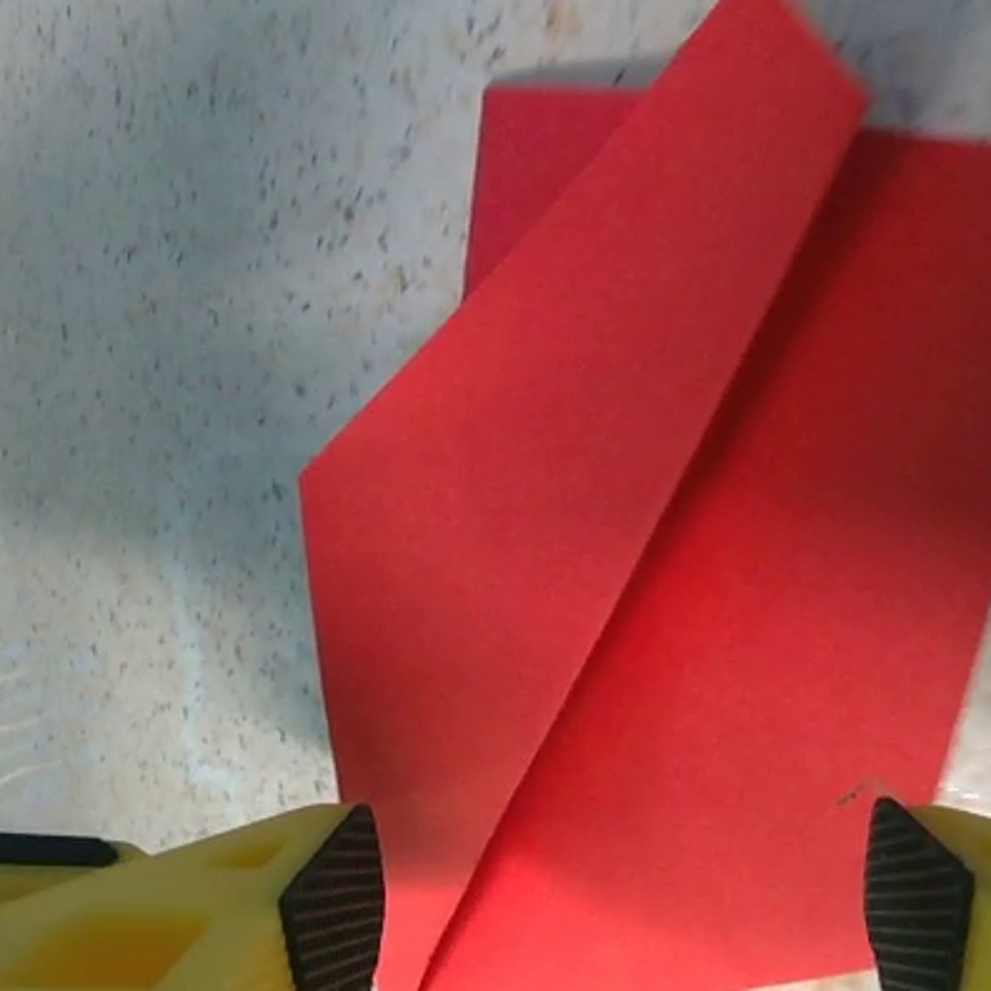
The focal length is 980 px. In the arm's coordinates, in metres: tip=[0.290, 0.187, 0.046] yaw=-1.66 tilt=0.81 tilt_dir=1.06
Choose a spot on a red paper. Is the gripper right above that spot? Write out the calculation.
Red paper: at (661, 536)
Where the gripper would land: (849, 731)
Error right in the picture ≈ -0.029 m
Error up in the picture ≈ 0.021 m
Picture right, in the arm's axes = (cos(yaw), sin(yaw)) = (cos(-1.66), sin(-1.66)) = (-0.089, -0.996)
Picture up, in the arm's axes = (-sin(yaw), cos(yaw)) = (0.996, -0.089)
Move = error right × picture right + error up × picture up = -0.029 × (-0.089, -0.996) + 0.021 × (0.996, -0.089) = (0.023, 0.027) m
New position = tip + move = (0.290, 0.187) + (0.023, 0.027) = (0.313, 0.214) m
Length of the move = √(0.023² + 0.027²) = 0.035 m
Lined up (within 0.02 m)? 0.035 ≥ 0.02, so no
